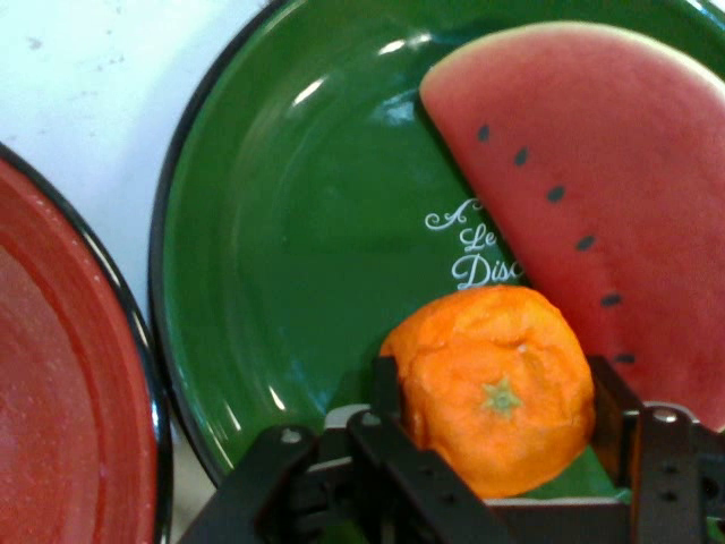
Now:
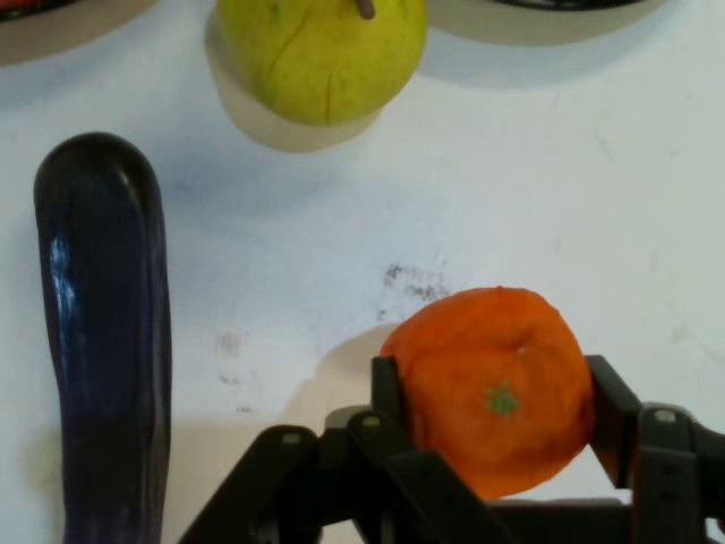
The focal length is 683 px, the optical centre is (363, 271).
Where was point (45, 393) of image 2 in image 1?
out of view
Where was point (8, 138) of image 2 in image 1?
out of view
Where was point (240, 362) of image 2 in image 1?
out of view
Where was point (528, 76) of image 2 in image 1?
out of view
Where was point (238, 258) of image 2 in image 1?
out of view
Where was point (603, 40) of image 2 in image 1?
out of view
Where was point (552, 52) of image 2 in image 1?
out of view
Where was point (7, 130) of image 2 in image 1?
out of view
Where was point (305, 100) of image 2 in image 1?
out of view
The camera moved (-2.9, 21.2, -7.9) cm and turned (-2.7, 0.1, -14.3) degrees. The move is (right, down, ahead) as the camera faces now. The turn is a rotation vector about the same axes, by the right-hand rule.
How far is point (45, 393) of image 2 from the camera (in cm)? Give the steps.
Match in image 1: out of view, so can't triangulate
Depth ≈ 25.7 cm
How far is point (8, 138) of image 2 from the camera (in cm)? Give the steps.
Match in image 1: out of view, so can't triangulate
Depth ≈ 26.7 cm
